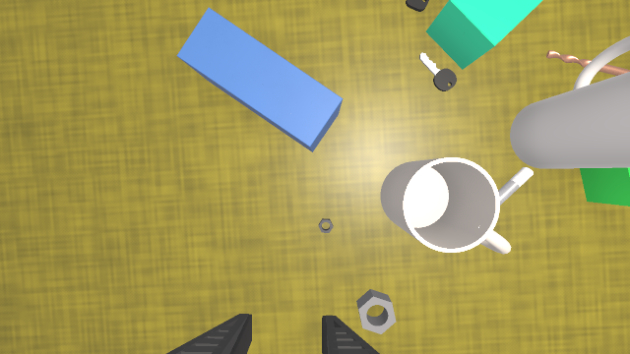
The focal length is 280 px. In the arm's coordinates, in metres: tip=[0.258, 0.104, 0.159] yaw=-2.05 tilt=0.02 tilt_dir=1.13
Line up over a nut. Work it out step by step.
Nut: at (325, 230)
Spot straight below the gripper: (309, 227)
Offset right in the image ≈ 0.017 m
Offset up in the image ≈ -0.002 m
Image right, in the arm's axes = (cos(yaw), sin(yaw)) = (cos(-2.05), sin(-2.05)) = (-0.461, -0.887)
Image up, in the arm's axes = (-sin(yaw), cos(yaw)) = (0.887, -0.461)
Move = offset right * image right + offset up * image up = 0.017 * (-0.461, -0.887) + (-0.002) * (0.887, -0.461) = (-0.010, -0.014) m
Goal = tip + move = (0.258, 0.104) + (-0.010, -0.014) = (0.248, 0.090) m
Length of the move = sqrt((-0.010)^2 + (-0.014)^2) = 0.017 m
Lined up already (within 0.02 m)? 0.017 < 0.02, so yes
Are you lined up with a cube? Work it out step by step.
Cube: at (476, 26)
Spot straight below the gripper: (309, 227)
Offset right in the image ≈ 0.133 m
Offset up in the image ≈ 0.173 m
Image right, in the arm's axes = (cos(yaw), sin(yaw)) = (cos(-2.05), sin(-2.05)) = (-0.461, -0.887)
Image up, in the arm's axes = (-sin(yaw), cos(yaw)) = (0.887, -0.461)
Move = offset right * image right + offset up * image up = 0.133 * (-0.461, -0.887) + 0.173 * (0.887, -0.461) = (0.092, -0.198) m
Goal = tip + move = (0.258, 0.104) + (0.092, -0.198) = (0.350, -0.094) m
Length of the move = sqrt(0.092^2 + (-0.198)^2) = 0.218 m
Lined up (within 0.02 m)? 0.218 >= 0.02, so no
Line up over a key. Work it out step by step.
Key: at (439, 75)
Spot straight below the gripper: (309, 227)
Offset right in the image ≈ 0.125 m
Offset up in the image ≈ 0.150 m
Image right, in the arm's axes = (cos(yaw), sin(yaw)) = (cos(-2.05), sin(-2.05)) = (-0.461, -0.887)
Image up, in the arm's axes = (-sin(yaw), cos(yaw)) = (0.887, -0.461)
Move = offset right * image right + offset up * image up = 0.125 * (-0.461, -0.887) + 0.150 * (0.887, -0.461) = (0.075, -0.180) m
Goal = tip + move = (0.258, 0.104) + (0.075, -0.180) = (0.333, -0.076) m
Length of the move = sqrt(0.075^2 + (-0.180)^2) = 0.195 m
Lined up already (within 0.02 m)? 0.195 >= 0.02, so no
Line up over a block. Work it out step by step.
Block: at (261, 80)
Spot straight below the gripper: (309, 227)
Offset right in the image ≈ -0.036 m
Offset up in the image ≈ 0.126 m
Image right, in the arm's axes = (cos(yaw), sin(yaw)) = (cos(-2.05), sin(-2.05)) = (-0.461, -0.887)
Image up, in the arm's axes = (-sin(yaw), cos(yaw)) = (0.887, -0.461)
Move = offset right * image right + offset up * image up = -0.036 * (-0.461, -0.887) + 0.126 * (0.887, -0.461) = (0.128, -0.026) m
Goal = tip + move = (0.258, 0.104) + (0.128, -0.026) = (0.386, 0.078) m
Length of the move = sqrt(0.128^2 + (-0.026)^2) = 0.131 m
Lined up already (within 0.02 m)? 0.131 >= 0.02, so no
